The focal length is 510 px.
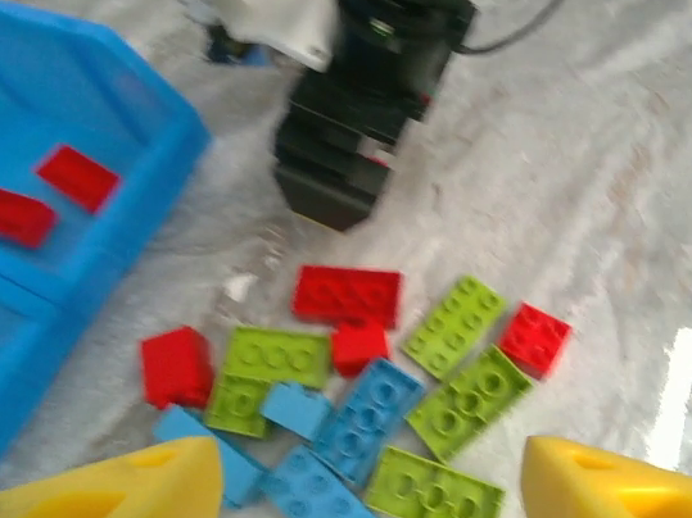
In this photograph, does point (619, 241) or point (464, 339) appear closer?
point (464, 339)

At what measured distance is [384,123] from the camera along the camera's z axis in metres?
0.251

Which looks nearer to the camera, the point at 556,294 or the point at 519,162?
the point at 556,294

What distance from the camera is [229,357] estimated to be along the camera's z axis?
1.004 ft

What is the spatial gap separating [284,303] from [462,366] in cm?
12.0

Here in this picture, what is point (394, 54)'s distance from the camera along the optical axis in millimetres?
229

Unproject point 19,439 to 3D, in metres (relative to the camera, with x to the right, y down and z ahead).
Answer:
(-0.203, 0.113, 0.314)

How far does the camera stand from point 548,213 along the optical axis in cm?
33.2

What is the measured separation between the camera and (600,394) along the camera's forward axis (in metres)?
0.275

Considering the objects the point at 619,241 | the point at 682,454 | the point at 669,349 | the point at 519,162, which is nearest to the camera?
the point at 682,454

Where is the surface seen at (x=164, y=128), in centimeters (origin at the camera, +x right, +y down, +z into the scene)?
(-12.0, -8.6, 34.0)

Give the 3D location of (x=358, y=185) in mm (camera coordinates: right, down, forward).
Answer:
(7, -38, 265)

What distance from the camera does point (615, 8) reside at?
40.8cm

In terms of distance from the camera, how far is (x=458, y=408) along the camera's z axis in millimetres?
263

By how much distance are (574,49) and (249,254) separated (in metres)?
0.298

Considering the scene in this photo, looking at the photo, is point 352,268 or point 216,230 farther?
point 216,230

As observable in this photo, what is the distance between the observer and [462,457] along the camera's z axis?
0.887 ft

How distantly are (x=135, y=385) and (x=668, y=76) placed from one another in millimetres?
435

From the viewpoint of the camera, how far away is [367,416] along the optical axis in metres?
0.271

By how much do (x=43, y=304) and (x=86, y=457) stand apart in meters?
0.096

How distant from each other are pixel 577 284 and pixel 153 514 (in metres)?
0.294

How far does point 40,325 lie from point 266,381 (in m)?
0.131

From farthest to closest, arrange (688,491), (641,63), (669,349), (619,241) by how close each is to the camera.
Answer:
(641,63), (619,241), (669,349), (688,491)
